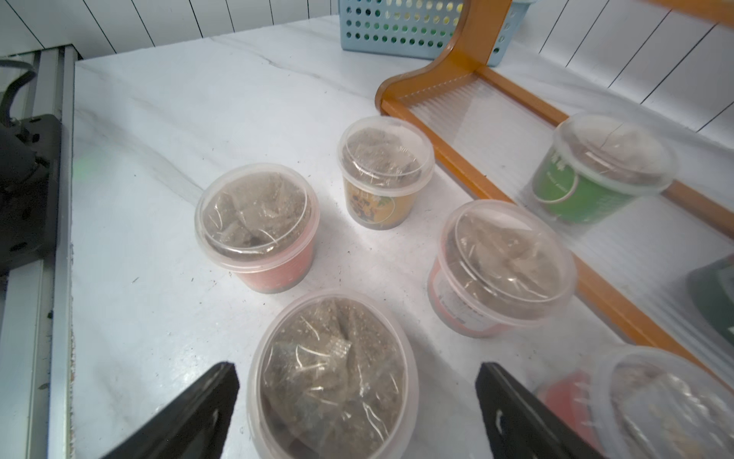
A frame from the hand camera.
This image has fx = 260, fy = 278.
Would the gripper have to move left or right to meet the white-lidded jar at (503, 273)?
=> right
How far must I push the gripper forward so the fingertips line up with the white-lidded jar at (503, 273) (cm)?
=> 6
